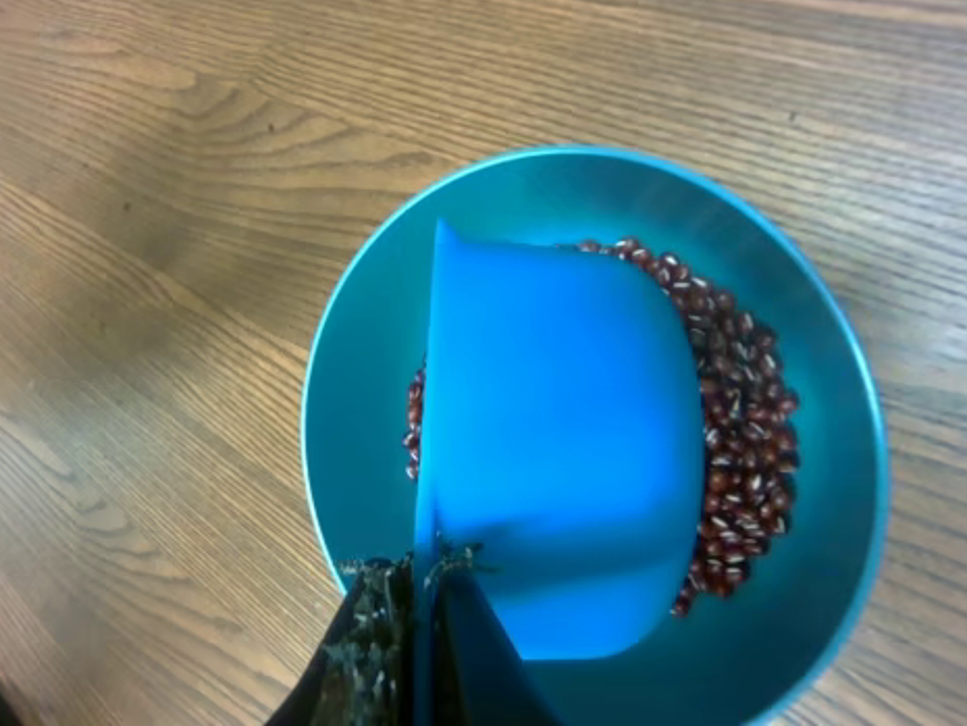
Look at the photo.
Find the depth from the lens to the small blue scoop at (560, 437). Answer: 10.0 centimetres
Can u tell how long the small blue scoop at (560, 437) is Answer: 6.9 centimetres
